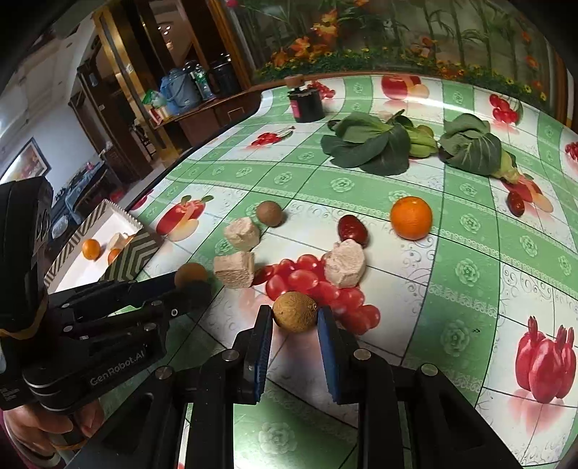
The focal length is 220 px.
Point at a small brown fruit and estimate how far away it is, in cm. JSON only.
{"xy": [270, 214], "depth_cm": 18.2}
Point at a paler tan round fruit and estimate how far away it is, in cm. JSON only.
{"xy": [293, 308], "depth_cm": 11.7}
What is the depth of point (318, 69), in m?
0.849
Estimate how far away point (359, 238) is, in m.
0.147
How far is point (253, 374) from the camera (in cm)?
7.2
